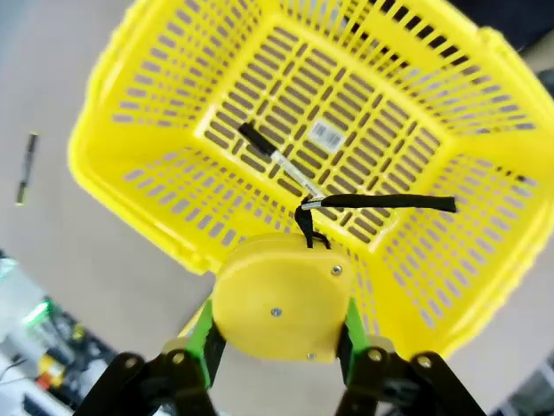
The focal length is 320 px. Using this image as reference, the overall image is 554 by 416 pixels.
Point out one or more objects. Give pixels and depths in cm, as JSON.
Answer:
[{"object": "marker", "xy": [278, 159], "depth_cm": 37.3}, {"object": "unreadable white sticker", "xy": [326, 132], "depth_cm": 36.9}, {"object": "tape measure", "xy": [277, 298], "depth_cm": 11.5}]

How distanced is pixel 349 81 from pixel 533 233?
10.15 inches

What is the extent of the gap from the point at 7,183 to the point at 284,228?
0.497m

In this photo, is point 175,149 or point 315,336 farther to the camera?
point 175,149

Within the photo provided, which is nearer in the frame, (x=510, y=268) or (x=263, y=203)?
(x=510, y=268)

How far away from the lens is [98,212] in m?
0.422

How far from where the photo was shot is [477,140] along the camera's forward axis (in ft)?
0.977

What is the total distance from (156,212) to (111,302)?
12.89 inches

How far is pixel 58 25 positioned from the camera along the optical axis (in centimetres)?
35.8

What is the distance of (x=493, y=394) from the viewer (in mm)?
466

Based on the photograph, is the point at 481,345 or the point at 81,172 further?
the point at 481,345

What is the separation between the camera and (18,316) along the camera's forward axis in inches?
21.27

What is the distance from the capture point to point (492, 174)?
0.273m

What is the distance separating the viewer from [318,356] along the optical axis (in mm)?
125

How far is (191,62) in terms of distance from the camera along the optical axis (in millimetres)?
277

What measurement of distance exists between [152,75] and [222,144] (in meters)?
0.154

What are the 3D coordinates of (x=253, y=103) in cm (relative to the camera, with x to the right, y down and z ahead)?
(-2.7, -12.4, 36.9)

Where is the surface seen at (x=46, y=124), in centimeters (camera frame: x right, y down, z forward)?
(-35.5, -13.2, 39.6)
